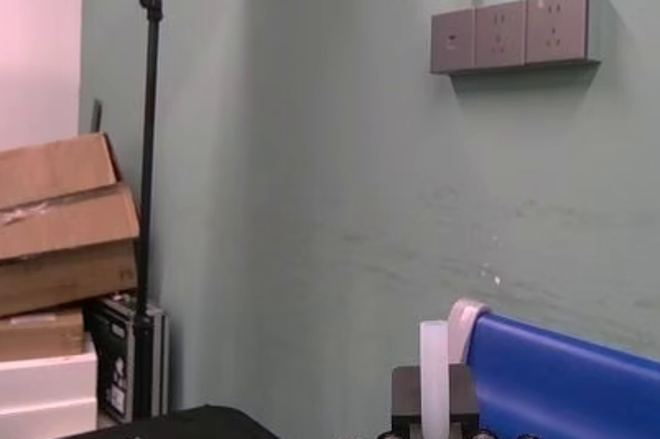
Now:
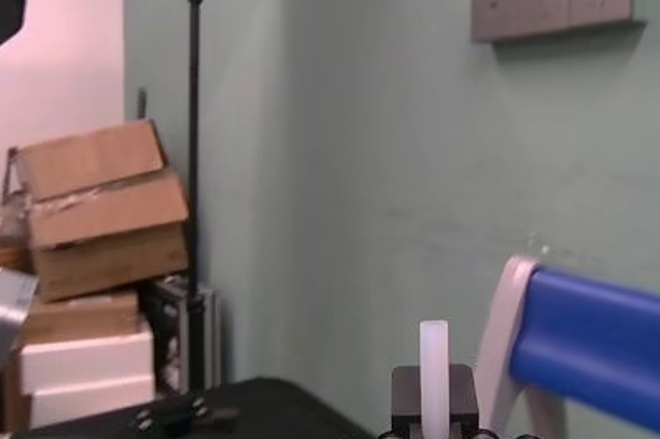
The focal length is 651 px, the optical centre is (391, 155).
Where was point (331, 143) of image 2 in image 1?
[288, 166]
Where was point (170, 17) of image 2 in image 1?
[129, 32]
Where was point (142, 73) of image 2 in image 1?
[98, 85]
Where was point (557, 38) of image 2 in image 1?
[513, 73]
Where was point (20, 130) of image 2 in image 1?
out of view
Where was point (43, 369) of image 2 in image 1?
out of view
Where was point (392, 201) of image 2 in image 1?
[348, 226]
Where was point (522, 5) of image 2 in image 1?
[480, 39]
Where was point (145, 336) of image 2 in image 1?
[90, 356]
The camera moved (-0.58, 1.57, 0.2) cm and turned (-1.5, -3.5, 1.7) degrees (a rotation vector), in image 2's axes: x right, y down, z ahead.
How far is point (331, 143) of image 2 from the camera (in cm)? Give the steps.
In image 1: (288, 166)
Lens distortion: small
Without the rotation = (288, 166) rotated by (1.5, 3.5, -1.7) degrees = (329, 151)
Parallax in y = 151 - 143 = 8 px, too small to triangulate
Depth by eye ≈ 131.8 cm
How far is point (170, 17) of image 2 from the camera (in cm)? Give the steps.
In image 1: (129, 32)
Lens distortion: small
Without the rotation = (129, 32) rotated by (1.5, 3.5, -1.7) degrees = (169, 24)
Parallax in y = 24 - 17 = 7 px, too small to triangulate
Depth by eye ≈ 211.2 cm
